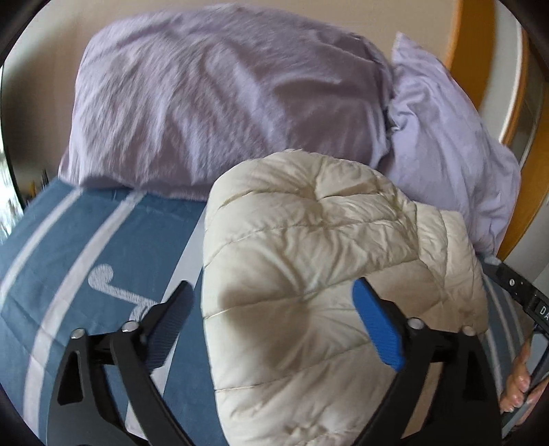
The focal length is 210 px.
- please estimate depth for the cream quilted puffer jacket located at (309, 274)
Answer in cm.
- 12.6 cm
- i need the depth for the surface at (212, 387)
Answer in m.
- 0.121 m
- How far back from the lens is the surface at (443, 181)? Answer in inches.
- 10.9 in
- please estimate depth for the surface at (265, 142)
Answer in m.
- 0.247 m
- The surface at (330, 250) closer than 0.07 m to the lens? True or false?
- false
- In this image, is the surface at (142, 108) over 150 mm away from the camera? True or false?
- true
